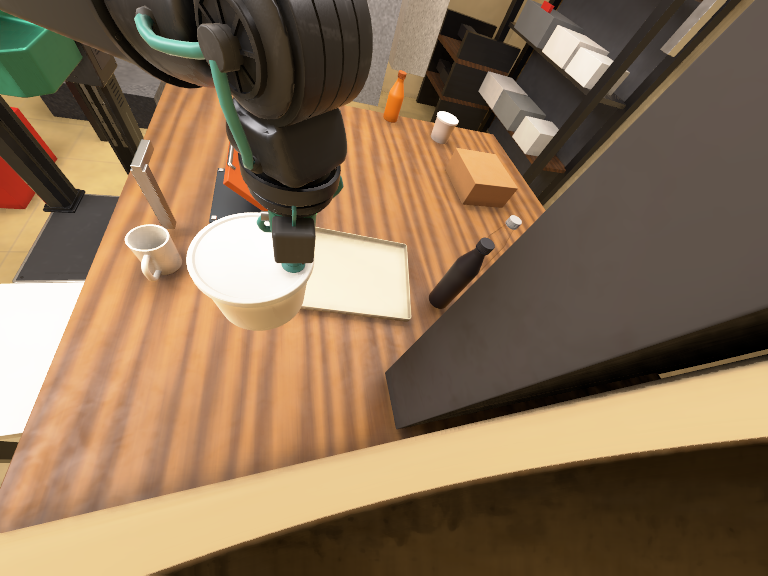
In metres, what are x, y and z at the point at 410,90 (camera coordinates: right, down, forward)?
(0.324, -2.417, 3.294)

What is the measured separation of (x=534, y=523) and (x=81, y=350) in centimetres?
73.4

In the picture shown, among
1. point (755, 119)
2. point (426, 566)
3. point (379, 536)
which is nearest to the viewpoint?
point (755, 119)

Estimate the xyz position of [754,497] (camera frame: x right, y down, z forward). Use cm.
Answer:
(25.6, 14.5, 18.6)

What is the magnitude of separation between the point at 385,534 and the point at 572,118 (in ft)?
8.446

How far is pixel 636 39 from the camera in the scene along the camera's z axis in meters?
1.558

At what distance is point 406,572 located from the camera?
193 millimetres

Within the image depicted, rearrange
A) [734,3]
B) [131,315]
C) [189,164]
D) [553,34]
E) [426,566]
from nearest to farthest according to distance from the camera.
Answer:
[426,566]
[131,315]
[189,164]
[734,3]
[553,34]

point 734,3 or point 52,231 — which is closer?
point 52,231

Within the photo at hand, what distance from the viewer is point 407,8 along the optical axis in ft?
6.344

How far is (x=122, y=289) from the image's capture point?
0.565m

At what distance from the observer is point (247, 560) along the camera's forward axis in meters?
0.302

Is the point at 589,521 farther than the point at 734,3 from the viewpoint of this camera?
No

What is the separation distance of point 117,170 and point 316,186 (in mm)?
2241

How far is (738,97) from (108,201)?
1847 mm

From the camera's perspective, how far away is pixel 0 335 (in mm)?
644

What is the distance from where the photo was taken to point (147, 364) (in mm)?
508

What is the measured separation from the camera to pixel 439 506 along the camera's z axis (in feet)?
1.114

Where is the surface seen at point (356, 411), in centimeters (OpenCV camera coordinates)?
(-5.7, 25.8, 56.2)

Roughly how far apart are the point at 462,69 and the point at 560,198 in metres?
3.220

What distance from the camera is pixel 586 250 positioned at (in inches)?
7.58

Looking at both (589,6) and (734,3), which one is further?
(589,6)

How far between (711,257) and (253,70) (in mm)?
238
